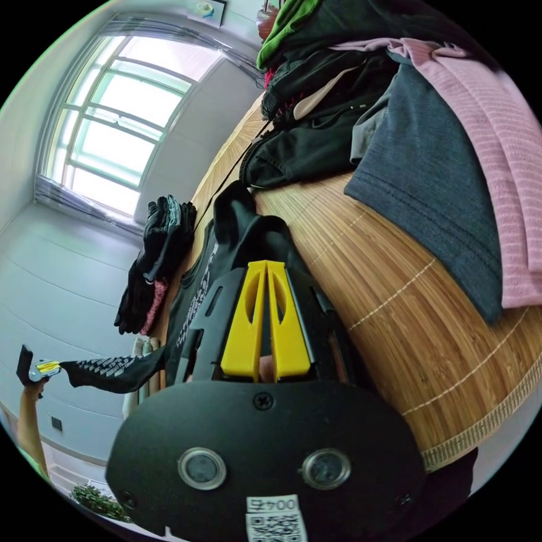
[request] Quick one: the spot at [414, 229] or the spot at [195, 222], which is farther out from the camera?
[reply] The spot at [195, 222]
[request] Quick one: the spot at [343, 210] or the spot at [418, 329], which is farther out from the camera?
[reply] The spot at [343, 210]
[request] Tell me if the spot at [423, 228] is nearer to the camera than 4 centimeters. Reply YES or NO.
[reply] NO
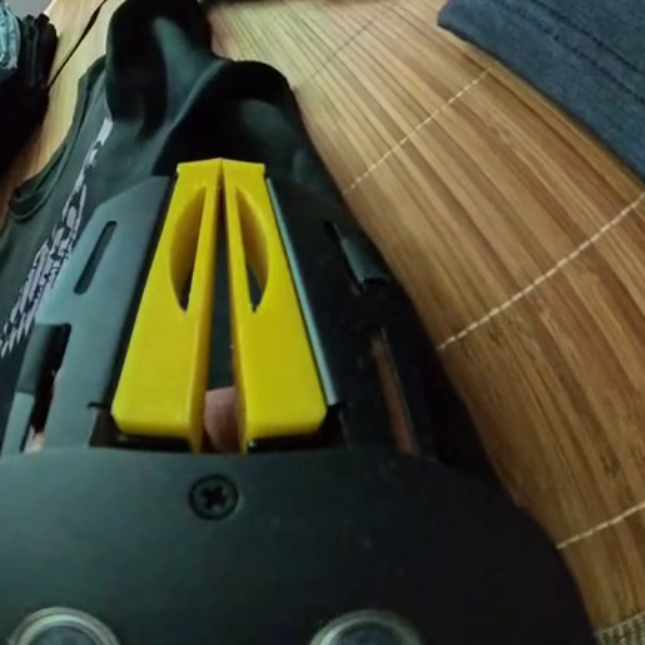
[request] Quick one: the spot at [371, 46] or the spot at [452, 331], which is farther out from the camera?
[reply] The spot at [371, 46]
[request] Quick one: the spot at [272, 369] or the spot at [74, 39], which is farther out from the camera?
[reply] The spot at [74, 39]
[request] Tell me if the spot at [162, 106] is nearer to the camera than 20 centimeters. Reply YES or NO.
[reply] NO
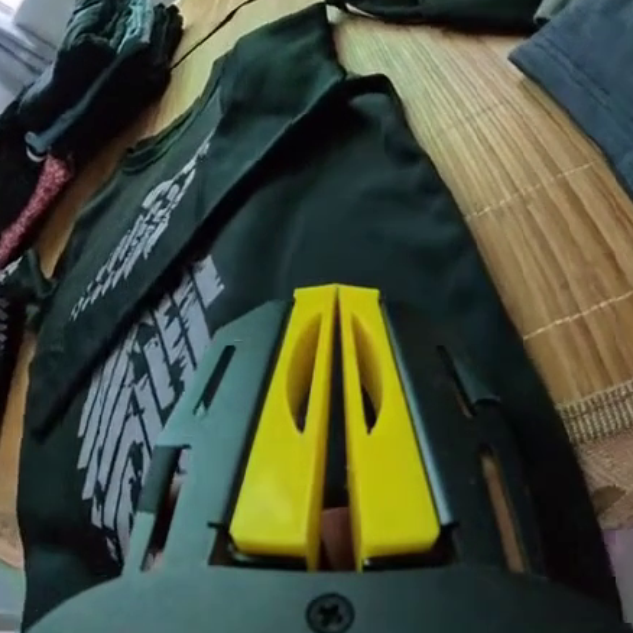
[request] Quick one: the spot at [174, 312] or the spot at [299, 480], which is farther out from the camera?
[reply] The spot at [174, 312]
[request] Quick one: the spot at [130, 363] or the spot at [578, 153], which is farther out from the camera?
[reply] The spot at [130, 363]
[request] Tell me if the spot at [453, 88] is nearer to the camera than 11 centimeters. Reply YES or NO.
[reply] NO
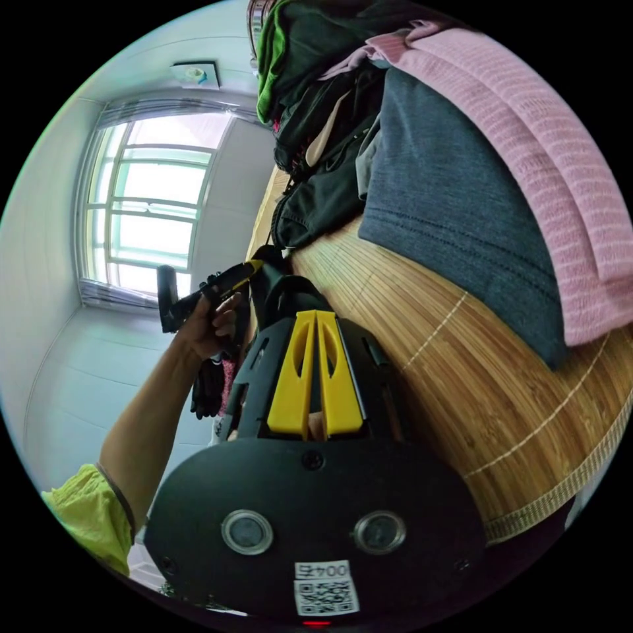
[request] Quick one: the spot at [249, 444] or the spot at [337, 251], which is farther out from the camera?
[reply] The spot at [337, 251]
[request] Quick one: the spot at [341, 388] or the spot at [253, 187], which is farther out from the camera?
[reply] The spot at [253, 187]
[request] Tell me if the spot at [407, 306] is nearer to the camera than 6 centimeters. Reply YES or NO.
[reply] NO
